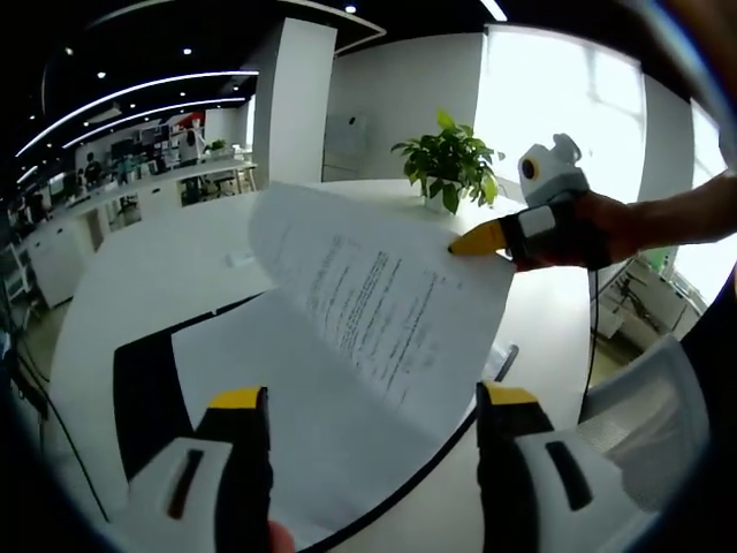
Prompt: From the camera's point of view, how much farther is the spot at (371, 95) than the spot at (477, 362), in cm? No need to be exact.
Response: 240 cm

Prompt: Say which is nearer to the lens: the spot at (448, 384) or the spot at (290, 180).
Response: the spot at (448, 384)

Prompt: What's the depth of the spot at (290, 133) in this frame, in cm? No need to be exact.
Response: 232 cm

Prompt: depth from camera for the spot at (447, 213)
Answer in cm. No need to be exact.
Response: 83 cm

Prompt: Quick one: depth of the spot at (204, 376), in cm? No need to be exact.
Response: 20 cm

